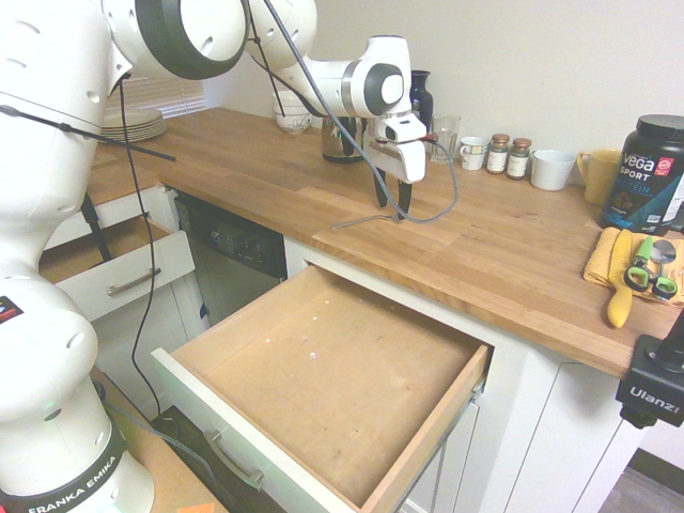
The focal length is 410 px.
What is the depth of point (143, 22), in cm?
34.5
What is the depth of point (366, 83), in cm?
67.6
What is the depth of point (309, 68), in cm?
71.1
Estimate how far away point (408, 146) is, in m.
0.766
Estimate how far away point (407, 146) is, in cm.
76.6
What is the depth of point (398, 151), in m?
0.800
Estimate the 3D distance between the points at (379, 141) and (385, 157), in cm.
3.7
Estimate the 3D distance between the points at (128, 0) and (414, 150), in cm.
52.5
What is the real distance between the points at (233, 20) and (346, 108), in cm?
37.2
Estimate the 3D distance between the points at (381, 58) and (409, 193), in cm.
26.6
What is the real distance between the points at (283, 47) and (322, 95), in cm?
22.2
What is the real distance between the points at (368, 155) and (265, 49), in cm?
43.9
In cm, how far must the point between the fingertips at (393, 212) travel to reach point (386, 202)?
4.1
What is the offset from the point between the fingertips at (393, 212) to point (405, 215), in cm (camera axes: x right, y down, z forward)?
2.0, 1.1, -4.3
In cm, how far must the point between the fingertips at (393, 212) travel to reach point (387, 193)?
5.0
